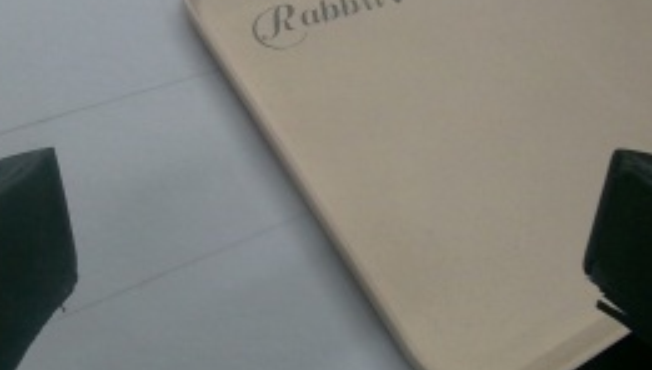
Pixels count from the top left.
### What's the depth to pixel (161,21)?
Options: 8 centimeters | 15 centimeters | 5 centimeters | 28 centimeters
28 centimeters

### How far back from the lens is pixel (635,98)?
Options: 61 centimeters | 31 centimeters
31 centimeters

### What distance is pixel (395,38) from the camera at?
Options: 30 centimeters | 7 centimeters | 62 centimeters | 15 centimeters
30 centimeters

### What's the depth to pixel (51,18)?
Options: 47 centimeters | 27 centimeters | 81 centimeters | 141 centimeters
27 centimeters

